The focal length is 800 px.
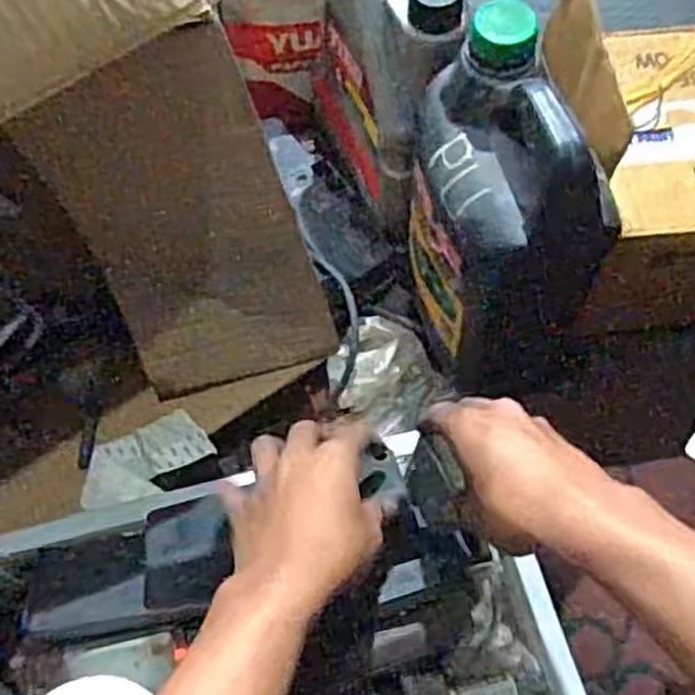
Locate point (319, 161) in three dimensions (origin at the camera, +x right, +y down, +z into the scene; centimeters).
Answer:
(-2.7, -18.7, 82.5)

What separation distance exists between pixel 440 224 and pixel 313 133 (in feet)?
0.91

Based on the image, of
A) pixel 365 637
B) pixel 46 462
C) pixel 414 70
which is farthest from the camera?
pixel 46 462

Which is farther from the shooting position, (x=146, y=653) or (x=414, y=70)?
(x=414, y=70)

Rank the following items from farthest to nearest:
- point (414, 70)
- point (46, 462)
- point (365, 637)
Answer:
1. point (46, 462)
2. point (414, 70)
3. point (365, 637)

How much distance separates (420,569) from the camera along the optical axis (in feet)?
1.78

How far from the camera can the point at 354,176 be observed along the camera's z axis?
80.6 centimetres

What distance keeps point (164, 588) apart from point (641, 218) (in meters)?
0.46

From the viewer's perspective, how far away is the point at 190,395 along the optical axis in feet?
2.37

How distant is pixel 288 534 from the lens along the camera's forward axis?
40.8cm

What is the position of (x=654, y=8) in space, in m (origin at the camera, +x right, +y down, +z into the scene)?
(0.329, -0.362, 0.864)

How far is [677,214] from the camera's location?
64.6 centimetres

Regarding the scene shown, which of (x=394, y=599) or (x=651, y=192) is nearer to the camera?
(x=394, y=599)

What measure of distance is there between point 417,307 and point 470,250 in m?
0.19

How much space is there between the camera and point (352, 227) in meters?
0.78

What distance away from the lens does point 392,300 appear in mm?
781

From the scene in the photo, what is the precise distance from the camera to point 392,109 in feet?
2.20

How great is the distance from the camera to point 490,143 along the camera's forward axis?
57.2 cm

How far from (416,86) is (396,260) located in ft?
0.58

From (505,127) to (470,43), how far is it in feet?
0.22

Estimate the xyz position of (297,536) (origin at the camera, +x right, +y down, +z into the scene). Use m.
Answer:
(-0.025, 0.097, 0.405)

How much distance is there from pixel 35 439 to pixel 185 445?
0.17 meters
